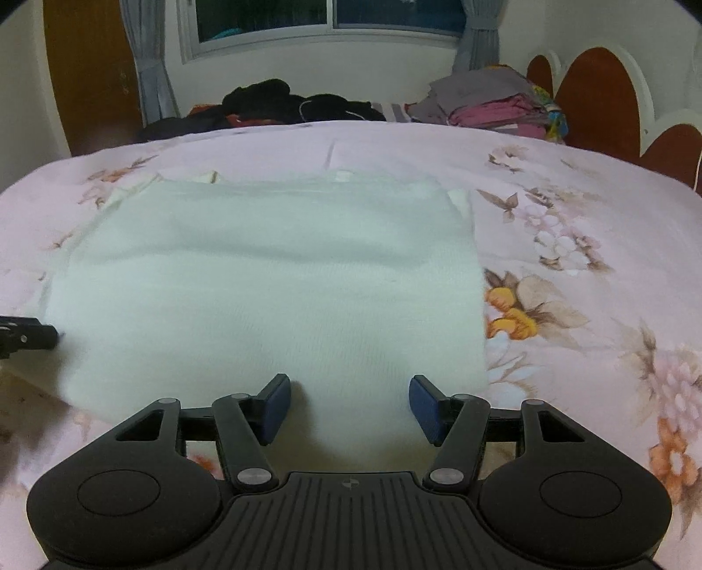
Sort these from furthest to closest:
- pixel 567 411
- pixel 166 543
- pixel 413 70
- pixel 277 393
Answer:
pixel 413 70
pixel 567 411
pixel 277 393
pixel 166 543

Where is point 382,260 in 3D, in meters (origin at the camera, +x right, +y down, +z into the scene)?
(0.023, -0.028, 0.216)

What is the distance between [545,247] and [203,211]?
1.051 ft

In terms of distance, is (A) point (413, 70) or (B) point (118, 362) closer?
(B) point (118, 362)

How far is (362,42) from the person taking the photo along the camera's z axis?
1382 millimetres

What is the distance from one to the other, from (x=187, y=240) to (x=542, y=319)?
28.2cm

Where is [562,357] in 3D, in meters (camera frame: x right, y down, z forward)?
(0.141, 0.036, 0.181)

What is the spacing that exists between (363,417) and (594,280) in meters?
0.242

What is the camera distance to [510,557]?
34 millimetres

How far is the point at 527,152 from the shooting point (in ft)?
1.333

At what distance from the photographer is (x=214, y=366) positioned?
0.154 m

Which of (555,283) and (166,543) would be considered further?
(555,283)

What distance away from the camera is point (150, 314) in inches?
7.67

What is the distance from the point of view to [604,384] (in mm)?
163

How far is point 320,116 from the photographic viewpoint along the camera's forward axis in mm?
1070

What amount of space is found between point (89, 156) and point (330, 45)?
151.2cm

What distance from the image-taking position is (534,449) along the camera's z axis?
0.199 ft

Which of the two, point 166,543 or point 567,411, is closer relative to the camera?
point 166,543

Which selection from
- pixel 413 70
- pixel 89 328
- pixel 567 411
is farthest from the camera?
pixel 413 70

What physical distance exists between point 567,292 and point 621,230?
181mm

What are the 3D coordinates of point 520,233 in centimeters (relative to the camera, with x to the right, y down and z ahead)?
(16.3, -6.6, 27.6)

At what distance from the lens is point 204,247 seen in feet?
0.773

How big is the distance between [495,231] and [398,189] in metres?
0.098
